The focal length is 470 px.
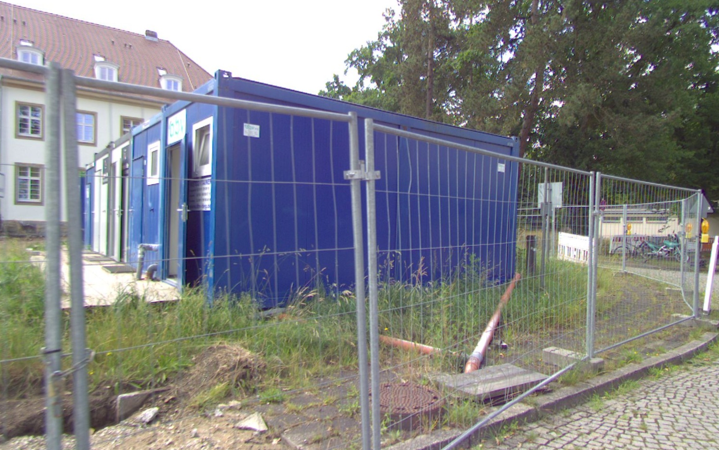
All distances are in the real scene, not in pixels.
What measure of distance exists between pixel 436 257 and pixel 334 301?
2029 millimetres

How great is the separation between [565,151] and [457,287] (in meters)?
25.8

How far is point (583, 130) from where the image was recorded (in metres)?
27.4

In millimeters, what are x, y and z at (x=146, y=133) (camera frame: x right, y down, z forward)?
(-3831, -1588, 8526)

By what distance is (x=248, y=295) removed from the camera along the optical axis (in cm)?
588

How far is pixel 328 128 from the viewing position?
21.7 ft

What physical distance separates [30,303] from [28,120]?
31527mm

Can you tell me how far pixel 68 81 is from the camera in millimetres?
1582

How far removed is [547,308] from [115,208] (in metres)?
8.43

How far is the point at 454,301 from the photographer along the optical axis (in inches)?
249

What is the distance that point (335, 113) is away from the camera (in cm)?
220

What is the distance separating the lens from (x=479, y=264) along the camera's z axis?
24.5 ft

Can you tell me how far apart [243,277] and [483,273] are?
4277 mm

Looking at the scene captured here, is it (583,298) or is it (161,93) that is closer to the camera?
(161,93)

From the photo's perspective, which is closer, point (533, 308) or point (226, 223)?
point (226, 223)

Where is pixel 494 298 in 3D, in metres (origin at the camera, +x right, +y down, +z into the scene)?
(1.92, 1.00, 6.74)

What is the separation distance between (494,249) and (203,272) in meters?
5.38

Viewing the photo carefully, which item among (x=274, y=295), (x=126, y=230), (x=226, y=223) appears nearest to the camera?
(x=226, y=223)

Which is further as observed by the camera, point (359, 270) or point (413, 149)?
point (413, 149)

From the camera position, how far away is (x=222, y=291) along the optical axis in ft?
18.8

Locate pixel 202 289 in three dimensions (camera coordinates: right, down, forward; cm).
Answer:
(-184, 72, 553)

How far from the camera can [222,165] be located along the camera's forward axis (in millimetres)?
5747

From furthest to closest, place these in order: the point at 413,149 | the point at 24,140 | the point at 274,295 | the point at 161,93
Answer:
the point at 24,140, the point at 413,149, the point at 274,295, the point at 161,93
